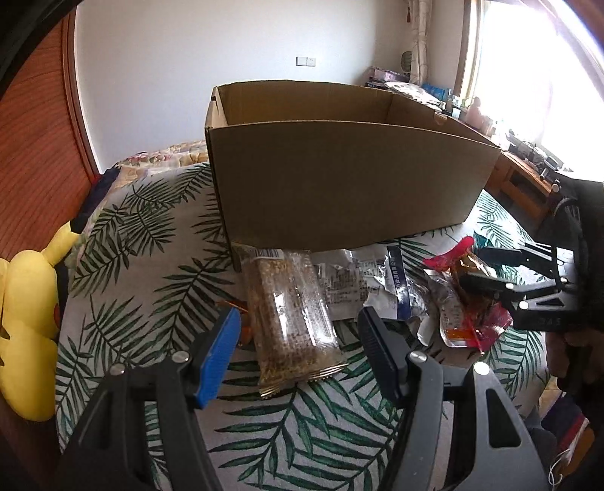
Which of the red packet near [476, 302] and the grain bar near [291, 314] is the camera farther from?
Probably the red packet.

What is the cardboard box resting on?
A leaf-patterned cloth

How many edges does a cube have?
A cube has twelve edges.

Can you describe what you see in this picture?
A gripper reaches toward wrapped snack packets lying in front of an open cardboard box on a leaf-patterned cover, in a room with a bright window.

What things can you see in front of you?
I can see a cardboard box, several snack packets, a leaf-patterned cover, a yellow plush-like object, a second gripper on the right and a bright window.

